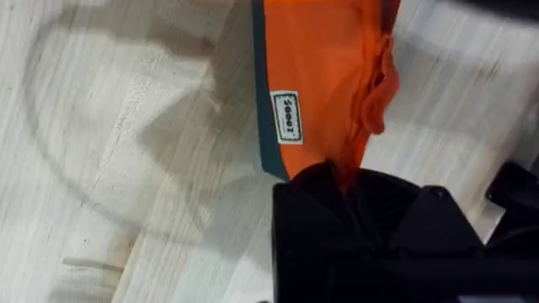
1. How long is it, the small white label at pixel x=285, y=100?
A: 0.034 m B: 0.020 m C: 0.012 m D: 0.007 m
A
2. Could you tell me whether the small white label at pixel x=285, y=100 would fit into a gap 0.03 m wide?
A: Yes B: No
A
3. So how far away from us is the orange fabric at pixel x=328, y=41 in this picture?
A: 0.172 m B: 0.080 m C: 0.117 m
A
4. How far is the small white label at pixel x=285, y=100 to the orange fabric at pixel x=328, y=41?
A: 0.044 m B: 0.086 m C: 0.023 m D: 0.012 m
A
